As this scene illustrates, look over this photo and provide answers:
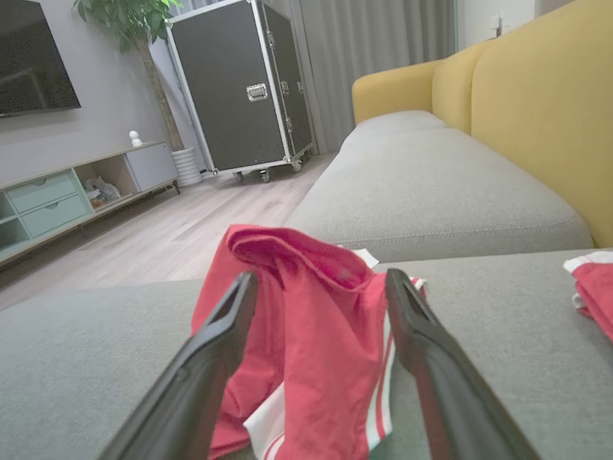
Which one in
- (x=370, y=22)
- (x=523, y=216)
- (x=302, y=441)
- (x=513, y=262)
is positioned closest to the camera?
(x=302, y=441)

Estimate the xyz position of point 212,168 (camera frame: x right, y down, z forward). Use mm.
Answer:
(-795, -520, 2758)

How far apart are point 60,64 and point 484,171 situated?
2.88m

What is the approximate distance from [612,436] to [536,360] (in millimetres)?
58

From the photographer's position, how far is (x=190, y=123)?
3.69m

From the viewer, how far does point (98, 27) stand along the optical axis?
9.065ft

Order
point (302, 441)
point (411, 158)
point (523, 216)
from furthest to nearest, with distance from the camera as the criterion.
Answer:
point (411, 158) > point (523, 216) > point (302, 441)

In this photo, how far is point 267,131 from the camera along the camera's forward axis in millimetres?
2548

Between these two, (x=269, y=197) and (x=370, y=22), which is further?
(x=370, y=22)

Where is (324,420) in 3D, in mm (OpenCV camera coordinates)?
(9, 94, 148)

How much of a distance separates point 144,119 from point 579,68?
3.40 meters

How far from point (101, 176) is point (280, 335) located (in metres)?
2.92

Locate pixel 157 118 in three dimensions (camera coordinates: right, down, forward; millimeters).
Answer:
(-1507, -1122, 3313)

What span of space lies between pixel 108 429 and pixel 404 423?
0.678 ft

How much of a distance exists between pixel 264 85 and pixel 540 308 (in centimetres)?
249.6

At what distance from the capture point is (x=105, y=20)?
9.078 feet

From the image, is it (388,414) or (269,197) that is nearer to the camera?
(388,414)

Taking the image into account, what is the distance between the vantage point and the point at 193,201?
2.63 m

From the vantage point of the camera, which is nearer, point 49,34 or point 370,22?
point 49,34

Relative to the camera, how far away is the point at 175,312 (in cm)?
35.9

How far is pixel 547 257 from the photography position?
1.110 ft

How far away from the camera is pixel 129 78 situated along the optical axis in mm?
3037

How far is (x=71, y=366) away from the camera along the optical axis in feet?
0.98
